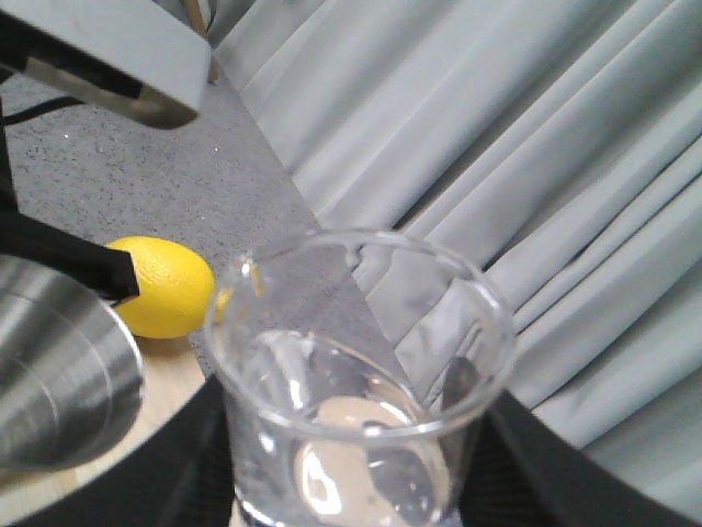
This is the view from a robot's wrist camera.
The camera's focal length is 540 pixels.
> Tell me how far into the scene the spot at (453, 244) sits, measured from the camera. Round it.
The camera is 64 cm from the spot at (453, 244).
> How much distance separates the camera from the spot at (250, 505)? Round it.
The spot at (250, 505) sits about 10 cm away.
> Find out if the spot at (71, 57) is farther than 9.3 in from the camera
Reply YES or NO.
NO
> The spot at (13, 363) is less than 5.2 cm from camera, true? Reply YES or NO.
NO
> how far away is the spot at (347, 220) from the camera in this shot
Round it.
About 74 cm from the camera.
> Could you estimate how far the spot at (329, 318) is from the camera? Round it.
Approximately 13 cm.
